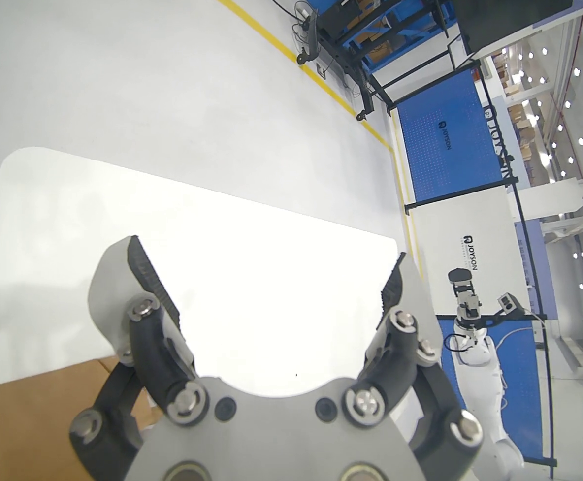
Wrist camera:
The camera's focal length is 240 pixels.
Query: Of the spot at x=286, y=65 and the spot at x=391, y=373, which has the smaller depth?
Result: the spot at x=391, y=373
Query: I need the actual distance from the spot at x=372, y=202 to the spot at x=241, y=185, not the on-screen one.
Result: ~168.7 cm
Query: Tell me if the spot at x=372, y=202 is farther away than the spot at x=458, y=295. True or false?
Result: true
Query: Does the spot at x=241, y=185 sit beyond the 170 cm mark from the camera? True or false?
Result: false
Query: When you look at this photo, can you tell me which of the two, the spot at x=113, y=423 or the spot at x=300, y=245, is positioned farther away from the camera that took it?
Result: the spot at x=300, y=245
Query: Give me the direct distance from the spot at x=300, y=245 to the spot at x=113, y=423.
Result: ~41.7 cm
